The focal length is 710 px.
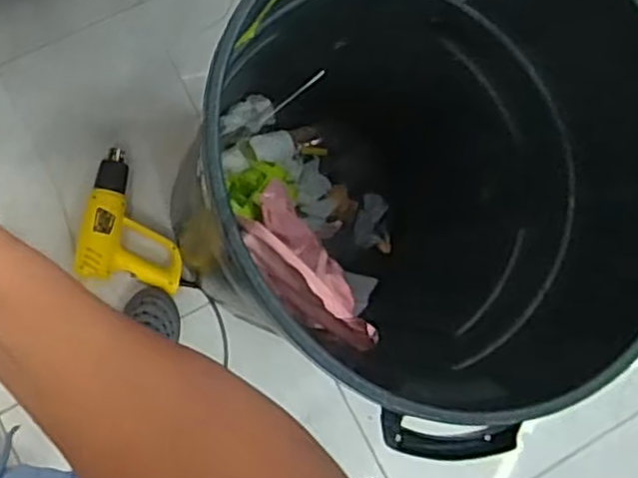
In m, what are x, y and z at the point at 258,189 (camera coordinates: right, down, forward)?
(-0.108, -0.087, 1.220)

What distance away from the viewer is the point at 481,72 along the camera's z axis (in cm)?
108.1

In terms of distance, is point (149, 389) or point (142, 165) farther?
point (142, 165)

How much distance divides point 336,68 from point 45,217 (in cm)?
60.6

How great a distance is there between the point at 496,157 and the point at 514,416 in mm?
473

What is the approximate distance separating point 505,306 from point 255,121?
532 mm

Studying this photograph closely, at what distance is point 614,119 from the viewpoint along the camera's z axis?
951mm

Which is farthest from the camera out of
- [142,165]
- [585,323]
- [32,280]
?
[142,165]

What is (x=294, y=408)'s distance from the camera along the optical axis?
4.334ft

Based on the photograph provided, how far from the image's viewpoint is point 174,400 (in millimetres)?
321

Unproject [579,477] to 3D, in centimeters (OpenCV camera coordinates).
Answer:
(47.3, 44.6, 151.5)

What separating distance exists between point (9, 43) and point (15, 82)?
0.075 metres

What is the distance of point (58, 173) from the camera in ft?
4.225

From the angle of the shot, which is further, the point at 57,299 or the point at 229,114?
the point at 229,114

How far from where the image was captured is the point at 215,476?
0.321 meters

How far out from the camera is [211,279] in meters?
1.295

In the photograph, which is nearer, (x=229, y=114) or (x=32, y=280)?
(x=32, y=280)

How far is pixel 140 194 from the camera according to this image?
1321 mm

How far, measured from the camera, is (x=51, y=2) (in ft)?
4.159

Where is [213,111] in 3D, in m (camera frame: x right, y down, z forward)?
(-0.104, -0.126, 0.684)

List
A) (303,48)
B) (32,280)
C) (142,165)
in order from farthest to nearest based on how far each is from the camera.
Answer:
(142,165), (303,48), (32,280)

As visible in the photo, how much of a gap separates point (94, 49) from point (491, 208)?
773 millimetres

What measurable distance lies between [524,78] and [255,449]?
0.839 meters
